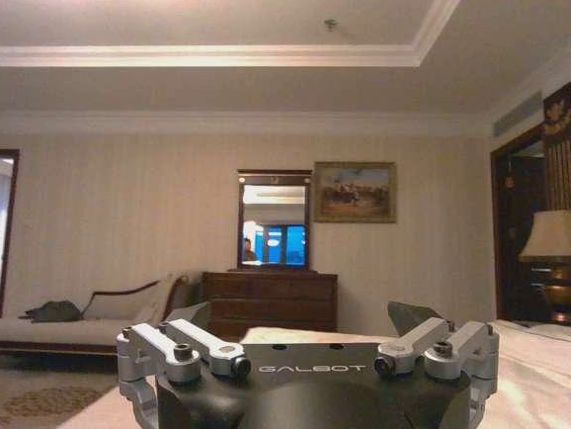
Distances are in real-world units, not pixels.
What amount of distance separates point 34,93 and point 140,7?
164.0 cm

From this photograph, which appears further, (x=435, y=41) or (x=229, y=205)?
(x=229, y=205)

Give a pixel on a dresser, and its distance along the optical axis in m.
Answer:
(271, 299), 3.100 m

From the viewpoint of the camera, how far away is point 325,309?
3.081m

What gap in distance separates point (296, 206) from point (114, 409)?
2.594 m

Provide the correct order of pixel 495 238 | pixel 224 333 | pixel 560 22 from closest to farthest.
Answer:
pixel 560 22 → pixel 224 333 → pixel 495 238

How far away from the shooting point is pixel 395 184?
367.6 centimetres

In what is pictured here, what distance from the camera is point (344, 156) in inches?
146.23

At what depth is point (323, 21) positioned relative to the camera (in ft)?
8.401

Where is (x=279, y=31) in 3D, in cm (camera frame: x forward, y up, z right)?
(265.8, 124.2, -4.5)

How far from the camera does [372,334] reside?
3484 millimetres

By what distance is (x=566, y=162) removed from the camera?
2626 mm

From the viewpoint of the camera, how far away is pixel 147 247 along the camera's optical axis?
11.834 feet

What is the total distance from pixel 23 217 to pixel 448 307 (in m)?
4.030

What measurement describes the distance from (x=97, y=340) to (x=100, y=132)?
197.9cm

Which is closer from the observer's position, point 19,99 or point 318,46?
point 318,46

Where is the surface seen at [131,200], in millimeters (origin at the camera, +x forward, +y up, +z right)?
(3669, 135, -1455)

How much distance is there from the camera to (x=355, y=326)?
3.506 m

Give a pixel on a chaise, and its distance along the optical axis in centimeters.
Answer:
(72, 333), 294.4 centimeters
